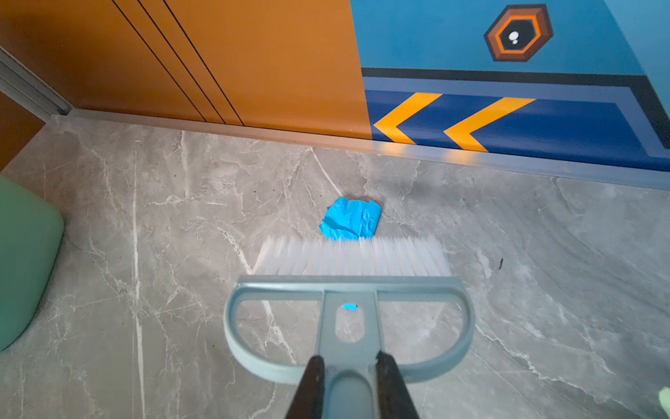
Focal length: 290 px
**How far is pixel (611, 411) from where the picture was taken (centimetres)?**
approximately 18.7 centimetres

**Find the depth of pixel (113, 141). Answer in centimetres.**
approximately 46.7 centimetres

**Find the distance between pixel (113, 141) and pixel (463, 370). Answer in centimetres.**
approximately 54.8 centimetres

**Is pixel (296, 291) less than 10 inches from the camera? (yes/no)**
yes

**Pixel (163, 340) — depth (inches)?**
approximately 11.5 inches

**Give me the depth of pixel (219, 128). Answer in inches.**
approximately 17.3 inches

